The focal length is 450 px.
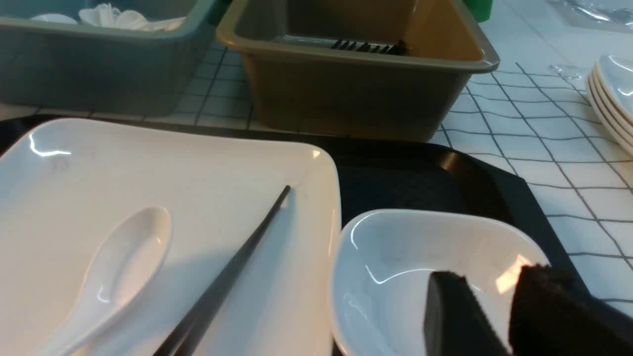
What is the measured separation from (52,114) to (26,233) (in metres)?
0.143

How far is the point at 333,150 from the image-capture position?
39.9 cm

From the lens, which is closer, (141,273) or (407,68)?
(141,273)

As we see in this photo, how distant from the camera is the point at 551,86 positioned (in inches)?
22.80

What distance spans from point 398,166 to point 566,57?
1.424 ft

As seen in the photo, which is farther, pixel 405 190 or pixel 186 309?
pixel 405 190

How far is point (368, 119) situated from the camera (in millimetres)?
414

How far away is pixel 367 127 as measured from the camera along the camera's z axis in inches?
16.67

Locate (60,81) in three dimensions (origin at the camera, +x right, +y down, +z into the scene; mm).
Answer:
(-231, -91, 392)

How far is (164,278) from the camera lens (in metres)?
0.282

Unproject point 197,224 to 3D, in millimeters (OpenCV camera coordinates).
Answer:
(-91, 27, 319)

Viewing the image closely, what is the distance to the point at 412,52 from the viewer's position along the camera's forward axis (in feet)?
1.919

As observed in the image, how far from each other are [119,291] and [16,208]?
4.92 inches

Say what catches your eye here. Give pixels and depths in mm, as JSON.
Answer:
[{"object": "dish", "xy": [395, 257], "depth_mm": 299}, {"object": "plate", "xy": [173, 198], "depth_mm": 338}, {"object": "tub", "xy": [356, 99], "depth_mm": 393}, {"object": "spoon", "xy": [119, 267], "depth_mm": 264}, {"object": "tray", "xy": [395, 183], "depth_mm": 377}]

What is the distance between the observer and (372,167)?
0.392 m

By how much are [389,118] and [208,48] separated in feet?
0.897

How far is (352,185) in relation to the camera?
1.214 feet

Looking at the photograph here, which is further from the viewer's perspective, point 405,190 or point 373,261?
point 405,190
